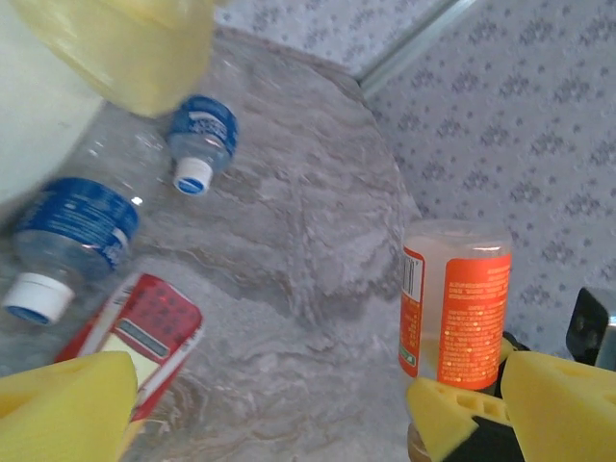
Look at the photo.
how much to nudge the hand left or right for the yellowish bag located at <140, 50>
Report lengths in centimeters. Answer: left: 6.3
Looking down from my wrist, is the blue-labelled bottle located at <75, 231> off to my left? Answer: yes
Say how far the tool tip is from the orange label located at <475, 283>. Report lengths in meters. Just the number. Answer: 0.127
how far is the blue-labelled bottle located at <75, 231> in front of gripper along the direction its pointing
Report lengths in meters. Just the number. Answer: 0.139
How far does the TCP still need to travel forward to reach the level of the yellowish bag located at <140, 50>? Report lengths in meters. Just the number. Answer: 0.076
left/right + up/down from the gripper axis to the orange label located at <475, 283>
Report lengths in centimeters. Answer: right: 8.0, down: 3.4
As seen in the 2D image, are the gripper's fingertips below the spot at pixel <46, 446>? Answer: no
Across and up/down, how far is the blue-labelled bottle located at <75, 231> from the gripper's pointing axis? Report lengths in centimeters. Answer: left: 15.0, down: 2.8
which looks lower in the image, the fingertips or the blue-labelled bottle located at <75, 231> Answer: the fingertips
